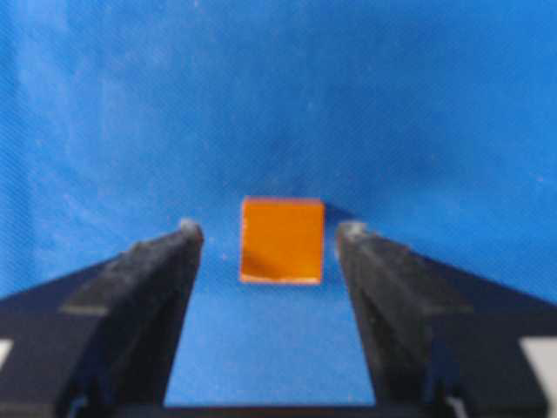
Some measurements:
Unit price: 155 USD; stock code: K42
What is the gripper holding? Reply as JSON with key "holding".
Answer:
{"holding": null}
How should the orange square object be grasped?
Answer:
Gently, by two opposite sides
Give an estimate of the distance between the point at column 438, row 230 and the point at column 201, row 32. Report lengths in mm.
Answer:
107 millimetres
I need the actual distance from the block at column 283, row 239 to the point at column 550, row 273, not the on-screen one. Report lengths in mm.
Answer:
101 millimetres
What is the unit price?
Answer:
155 USD
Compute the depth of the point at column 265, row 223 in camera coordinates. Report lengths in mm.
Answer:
177 millimetres
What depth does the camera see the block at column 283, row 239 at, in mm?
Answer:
177 millimetres
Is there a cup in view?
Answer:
No, there isn't.
